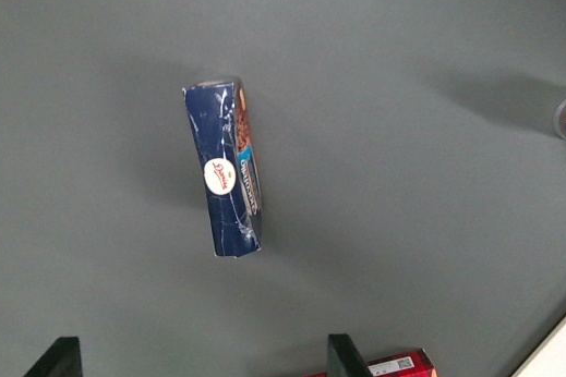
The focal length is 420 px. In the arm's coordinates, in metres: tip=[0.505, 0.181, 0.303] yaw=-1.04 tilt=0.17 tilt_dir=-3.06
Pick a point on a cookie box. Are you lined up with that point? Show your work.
Cookie box: at (227, 167)
Going straight down, the gripper lands at: (233, 191)
Gap right in the image ≈ -0.004 m
Gap up in the image ≈ 0.020 m
Image right, in the arm's axes = (cos(yaw), sin(yaw)) = (cos(-1.04), sin(-1.04)) = (0.506, -0.862)
Image up, in the arm's axes = (-sin(yaw), cos(yaw)) = (0.862, 0.506)
Move = gap right · image right + gap up · image up = -0.004 · (0.506, -0.862) + 0.020 · (0.862, 0.506) = (0.015, 0.014) m
Goal = tip + move = (0.505, 0.181) + (0.015, 0.014) = (0.520, 0.195) m
Distance to move = √(0.015² + 0.014²) = 0.021 m
Lined up (within 0.02 m)? 0.021 ≥ 0.02, so no
